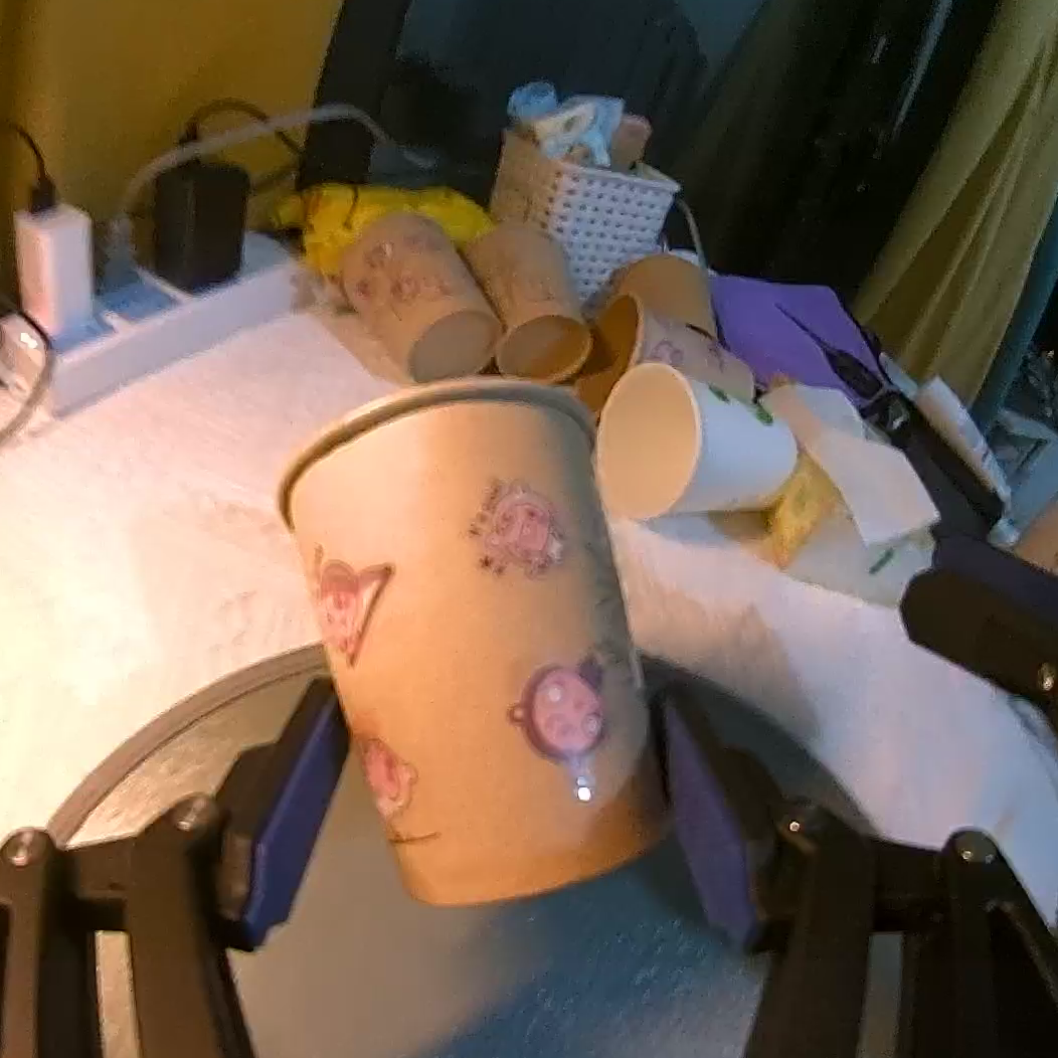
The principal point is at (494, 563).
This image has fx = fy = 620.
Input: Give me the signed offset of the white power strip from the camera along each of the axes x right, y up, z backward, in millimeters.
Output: (-168, 104, -262)
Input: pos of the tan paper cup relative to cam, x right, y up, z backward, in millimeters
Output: (-4, -14, -94)
